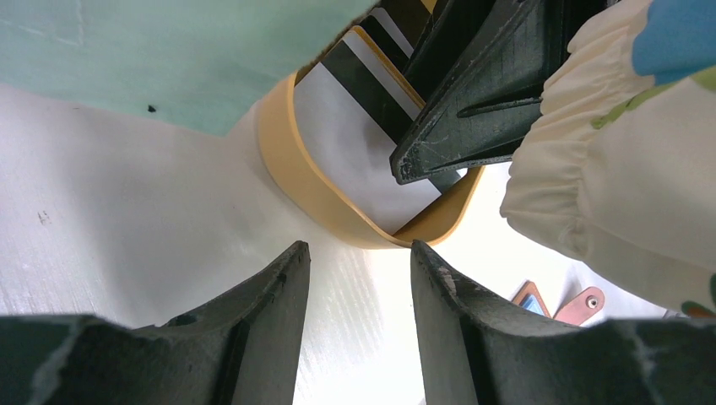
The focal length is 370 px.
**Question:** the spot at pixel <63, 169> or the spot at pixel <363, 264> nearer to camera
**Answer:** The spot at pixel <63, 169>

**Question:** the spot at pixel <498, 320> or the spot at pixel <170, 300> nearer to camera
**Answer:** The spot at pixel <498, 320>

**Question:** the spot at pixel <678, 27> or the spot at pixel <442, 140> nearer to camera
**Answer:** The spot at pixel <678, 27>

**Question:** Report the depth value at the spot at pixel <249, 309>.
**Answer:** 81 millimeters

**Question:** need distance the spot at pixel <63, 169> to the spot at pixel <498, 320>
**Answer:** 145 millimeters

